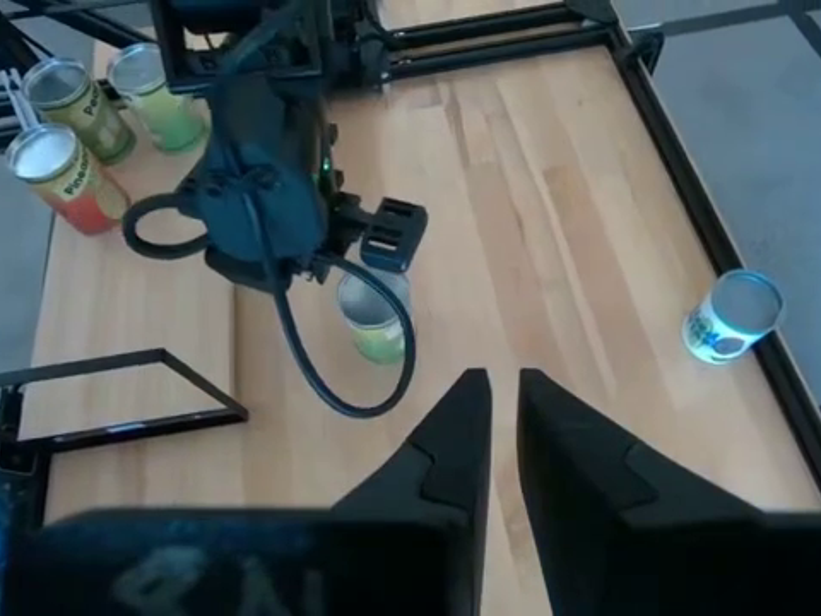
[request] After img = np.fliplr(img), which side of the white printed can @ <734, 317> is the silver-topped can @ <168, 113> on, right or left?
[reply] right
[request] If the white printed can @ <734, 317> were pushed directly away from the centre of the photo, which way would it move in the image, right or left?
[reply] right
